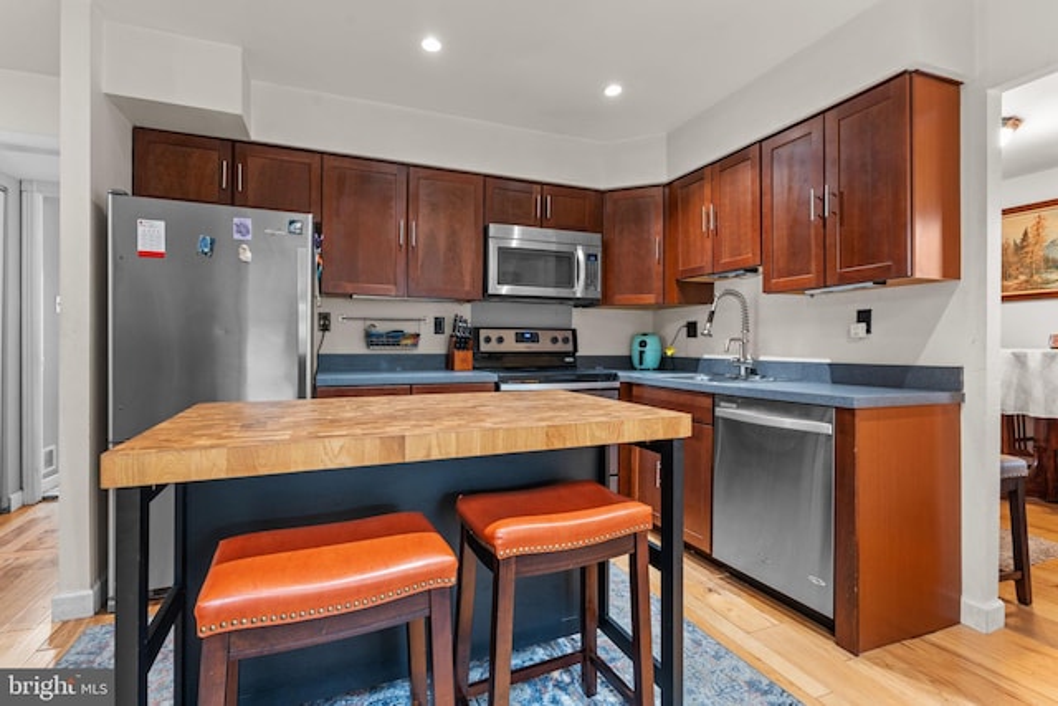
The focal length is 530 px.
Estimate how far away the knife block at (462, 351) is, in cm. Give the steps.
Opposite edges: (460, 336), (460, 371)
Real span ≈ 22.2 cm
Span in pixels = 371 − 336 = 35 px
Depth = focal length × real span / span in pixels = 530 × 22.2 / 35 = 336.2 cm
